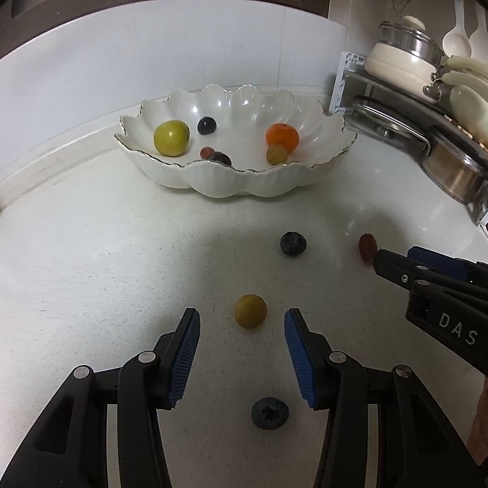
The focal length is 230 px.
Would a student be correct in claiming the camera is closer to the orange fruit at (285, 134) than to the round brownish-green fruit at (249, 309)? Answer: No.
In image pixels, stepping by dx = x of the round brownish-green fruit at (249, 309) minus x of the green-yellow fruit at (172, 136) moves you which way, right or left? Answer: Right.
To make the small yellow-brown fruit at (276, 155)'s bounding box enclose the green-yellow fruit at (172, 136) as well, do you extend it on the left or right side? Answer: Left.
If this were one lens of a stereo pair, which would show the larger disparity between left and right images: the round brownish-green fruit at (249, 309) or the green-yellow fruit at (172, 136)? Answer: The round brownish-green fruit.
